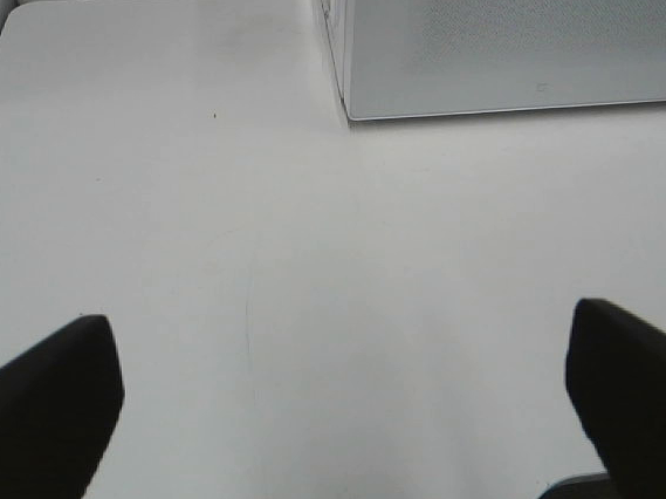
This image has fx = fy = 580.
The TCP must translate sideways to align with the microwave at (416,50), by 6.4 centimetres to the right.
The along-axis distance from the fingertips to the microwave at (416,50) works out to 40.4 centimetres.
